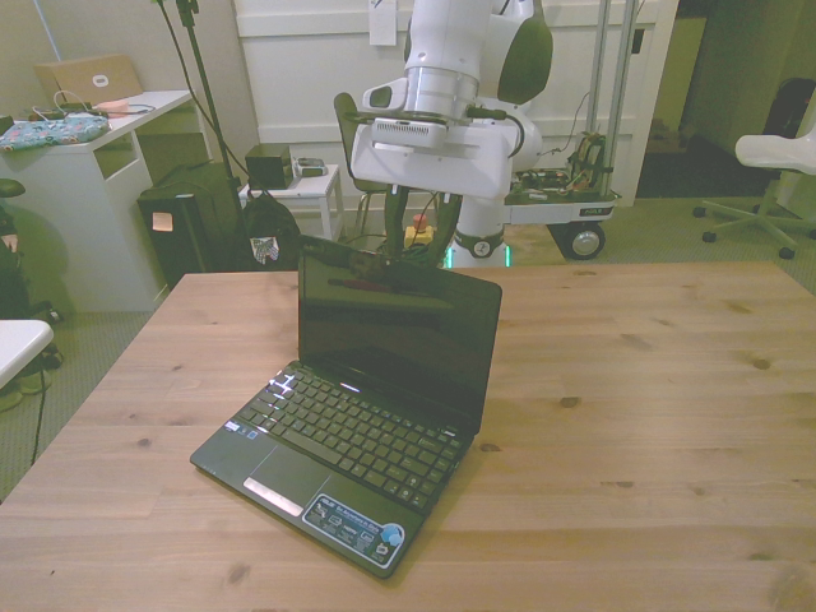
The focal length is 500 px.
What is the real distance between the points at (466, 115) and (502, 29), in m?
0.136
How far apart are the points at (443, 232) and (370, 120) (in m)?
0.160
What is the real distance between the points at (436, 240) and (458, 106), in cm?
14.8
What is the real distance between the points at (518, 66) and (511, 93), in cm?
3.3
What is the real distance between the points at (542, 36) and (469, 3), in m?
0.123
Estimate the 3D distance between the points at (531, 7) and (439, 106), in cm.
24.2
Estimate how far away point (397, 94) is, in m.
0.560
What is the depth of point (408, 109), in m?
0.551
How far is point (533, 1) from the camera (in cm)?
65.4
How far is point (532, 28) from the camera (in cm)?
59.4
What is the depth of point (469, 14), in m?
0.519
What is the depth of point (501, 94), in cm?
63.0
